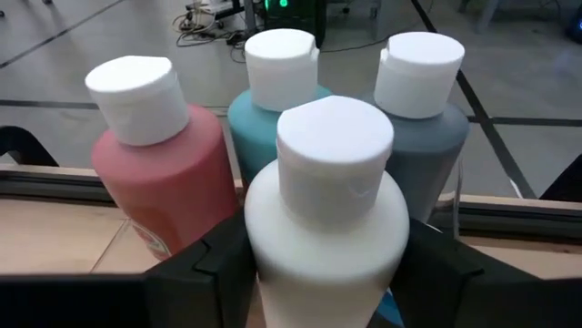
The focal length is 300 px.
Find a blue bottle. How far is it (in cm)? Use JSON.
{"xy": [282, 51], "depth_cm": 10.6}
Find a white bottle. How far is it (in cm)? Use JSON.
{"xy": [326, 213], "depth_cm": 7.2}
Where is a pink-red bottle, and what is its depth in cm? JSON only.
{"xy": [160, 156], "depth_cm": 10.4}
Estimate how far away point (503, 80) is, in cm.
218.1
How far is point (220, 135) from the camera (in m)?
0.117
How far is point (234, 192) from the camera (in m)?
0.137
